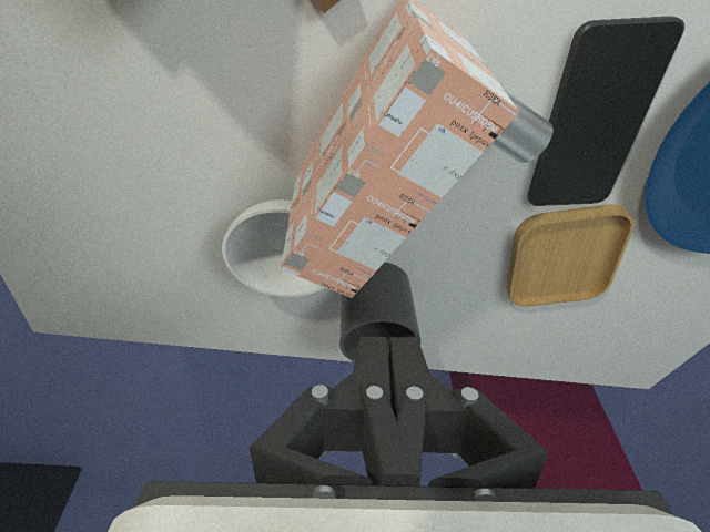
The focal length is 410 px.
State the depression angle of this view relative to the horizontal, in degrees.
46

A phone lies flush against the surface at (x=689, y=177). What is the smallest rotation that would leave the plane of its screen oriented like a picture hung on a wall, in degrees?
90

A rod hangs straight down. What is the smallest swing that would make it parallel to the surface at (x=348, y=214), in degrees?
90

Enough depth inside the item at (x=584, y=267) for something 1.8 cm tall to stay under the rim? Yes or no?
No

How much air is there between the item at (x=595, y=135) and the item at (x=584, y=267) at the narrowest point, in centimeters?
0.8

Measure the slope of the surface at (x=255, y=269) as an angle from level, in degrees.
66

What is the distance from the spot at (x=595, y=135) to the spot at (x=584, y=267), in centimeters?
15.4

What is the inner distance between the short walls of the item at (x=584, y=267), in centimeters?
11.1

